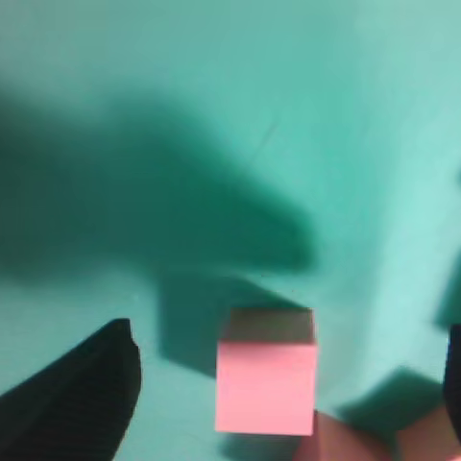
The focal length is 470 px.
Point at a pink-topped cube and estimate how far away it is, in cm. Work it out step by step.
Position in the image: (267, 348)
Opposite edges: (265, 433), (268, 309)
Span in pixels = √((268 − 265)² + (433 − 309)²) = 124 px
Actual span ≈ 4.1 cm
Depth = focal length × actual span / span in pixels = 470 × 4.1 / 124 = 15.5 cm
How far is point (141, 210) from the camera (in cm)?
16.9
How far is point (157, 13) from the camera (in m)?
0.158
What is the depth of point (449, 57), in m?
0.157
